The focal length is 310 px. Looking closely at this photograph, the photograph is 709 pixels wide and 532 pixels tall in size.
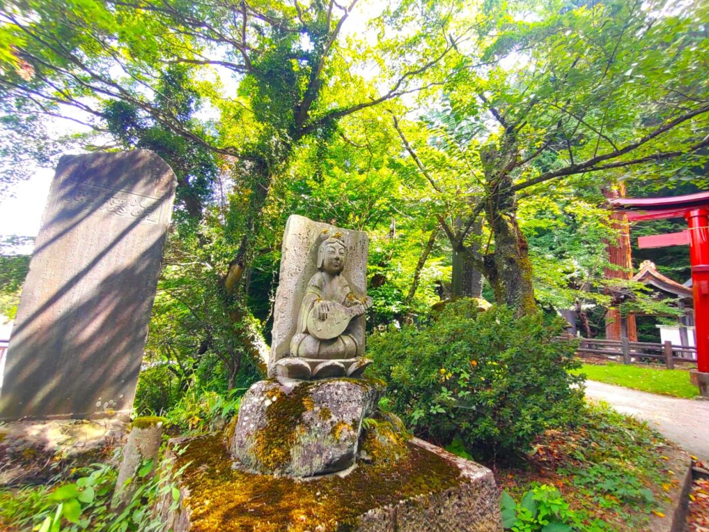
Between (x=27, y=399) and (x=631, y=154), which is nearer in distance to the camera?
(x=27, y=399)

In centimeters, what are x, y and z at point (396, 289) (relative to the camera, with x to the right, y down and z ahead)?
(107, 58, 779)

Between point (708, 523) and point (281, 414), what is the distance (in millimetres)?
3953

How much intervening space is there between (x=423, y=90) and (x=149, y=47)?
5.42 m

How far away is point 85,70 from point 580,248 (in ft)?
52.6

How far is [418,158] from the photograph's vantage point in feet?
23.0

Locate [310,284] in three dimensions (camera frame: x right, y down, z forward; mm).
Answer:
(-403, 172, 2804)

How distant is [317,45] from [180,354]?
23.2 ft

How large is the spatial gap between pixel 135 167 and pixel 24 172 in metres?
4.53

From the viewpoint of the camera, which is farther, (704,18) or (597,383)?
(597,383)

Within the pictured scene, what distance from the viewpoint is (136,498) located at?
6.71ft

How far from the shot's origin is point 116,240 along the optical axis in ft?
11.6

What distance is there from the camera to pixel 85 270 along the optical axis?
336cm

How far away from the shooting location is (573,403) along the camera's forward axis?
3.10m

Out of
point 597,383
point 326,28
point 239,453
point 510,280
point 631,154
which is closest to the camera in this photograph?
point 239,453

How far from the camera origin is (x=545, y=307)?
44.7ft

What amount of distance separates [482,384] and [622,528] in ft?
4.51

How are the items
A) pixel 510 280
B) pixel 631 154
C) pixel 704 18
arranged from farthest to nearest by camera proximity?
1. pixel 510 280
2. pixel 631 154
3. pixel 704 18

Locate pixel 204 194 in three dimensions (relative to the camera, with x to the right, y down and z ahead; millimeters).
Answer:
(-3308, -1564, 6776)

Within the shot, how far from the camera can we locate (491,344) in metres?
3.49

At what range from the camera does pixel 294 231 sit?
2872 mm

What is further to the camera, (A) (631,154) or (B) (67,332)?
(A) (631,154)

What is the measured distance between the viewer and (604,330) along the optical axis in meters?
16.2
